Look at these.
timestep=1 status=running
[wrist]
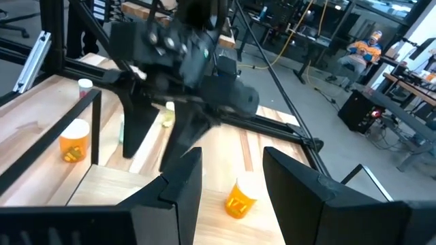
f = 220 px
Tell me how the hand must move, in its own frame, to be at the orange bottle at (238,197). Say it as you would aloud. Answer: right two centimetres, down seventeen centimetres, forward seventeen centimetres
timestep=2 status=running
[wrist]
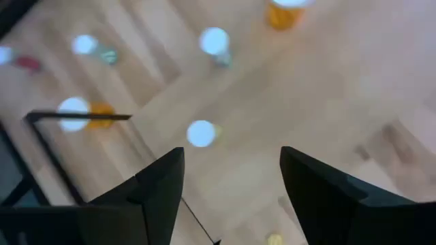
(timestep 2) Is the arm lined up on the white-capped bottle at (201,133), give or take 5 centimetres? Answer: yes
